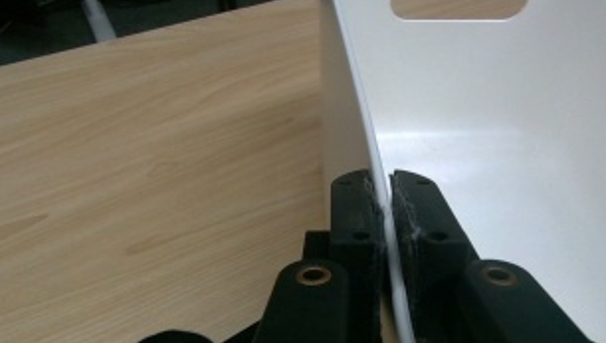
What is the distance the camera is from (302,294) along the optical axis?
0.067m

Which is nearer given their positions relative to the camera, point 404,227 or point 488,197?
point 404,227

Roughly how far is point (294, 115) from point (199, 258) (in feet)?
0.459

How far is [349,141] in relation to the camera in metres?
0.154

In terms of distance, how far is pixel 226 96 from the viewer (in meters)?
0.361

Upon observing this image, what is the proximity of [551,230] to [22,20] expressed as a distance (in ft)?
5.559

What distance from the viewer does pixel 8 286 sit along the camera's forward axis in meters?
0.243

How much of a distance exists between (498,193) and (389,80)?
0.338 ft

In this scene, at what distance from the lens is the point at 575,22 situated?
258mm

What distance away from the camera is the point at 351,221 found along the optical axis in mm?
84

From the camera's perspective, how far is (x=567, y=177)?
26.9cm

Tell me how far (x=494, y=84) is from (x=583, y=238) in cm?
11.7

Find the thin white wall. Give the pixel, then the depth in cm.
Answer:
[565,155], 27.5 cm

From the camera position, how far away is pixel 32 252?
0.259 m

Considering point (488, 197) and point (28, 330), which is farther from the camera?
point (488, 197)

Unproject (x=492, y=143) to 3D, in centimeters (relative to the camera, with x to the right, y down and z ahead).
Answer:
(13.5, -2.0, 29.6)

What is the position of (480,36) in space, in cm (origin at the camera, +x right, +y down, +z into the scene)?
(11.5, -8.8, 27.4)

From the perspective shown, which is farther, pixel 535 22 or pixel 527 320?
pixel 535 22
